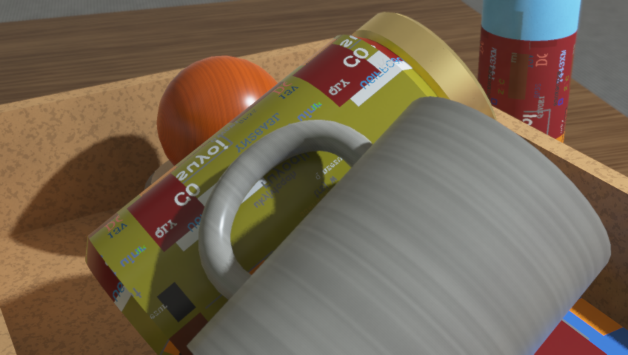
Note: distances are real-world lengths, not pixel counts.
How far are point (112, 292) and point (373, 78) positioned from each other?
0.110 metres

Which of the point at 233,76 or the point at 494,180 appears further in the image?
the point at 233,76

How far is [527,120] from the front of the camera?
47.5 centimetres

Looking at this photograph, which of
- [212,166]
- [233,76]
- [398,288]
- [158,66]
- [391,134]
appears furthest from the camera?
[158,66]

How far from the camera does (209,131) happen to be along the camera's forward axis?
1.296ft

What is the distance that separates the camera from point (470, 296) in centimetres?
20.3

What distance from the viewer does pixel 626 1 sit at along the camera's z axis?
351.9 cm

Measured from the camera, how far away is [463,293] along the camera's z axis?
203mm

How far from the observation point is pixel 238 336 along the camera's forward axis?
0.208 metres

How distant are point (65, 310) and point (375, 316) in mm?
247

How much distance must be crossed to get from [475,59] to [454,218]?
20.35 inches

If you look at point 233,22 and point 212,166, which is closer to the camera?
point 212,166

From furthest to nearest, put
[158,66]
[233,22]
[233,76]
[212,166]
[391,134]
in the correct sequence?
[233,22] > [158,66] > [233,76] > [212,166] > [391,134]

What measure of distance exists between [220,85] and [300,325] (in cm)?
21.6

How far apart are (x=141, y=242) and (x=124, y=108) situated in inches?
8.42

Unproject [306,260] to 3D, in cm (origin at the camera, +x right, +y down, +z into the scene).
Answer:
(-0.2, 2.1, 21.3)

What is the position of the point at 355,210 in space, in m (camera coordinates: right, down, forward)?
(0.010, 0.008, 0.216)

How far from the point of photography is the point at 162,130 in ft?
1.346

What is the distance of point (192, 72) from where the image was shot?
0.407 meters

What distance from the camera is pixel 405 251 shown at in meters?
0.205

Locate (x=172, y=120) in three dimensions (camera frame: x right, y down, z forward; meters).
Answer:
(-0.067, -0.027, 0.403)

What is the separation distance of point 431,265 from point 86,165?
1.022ft
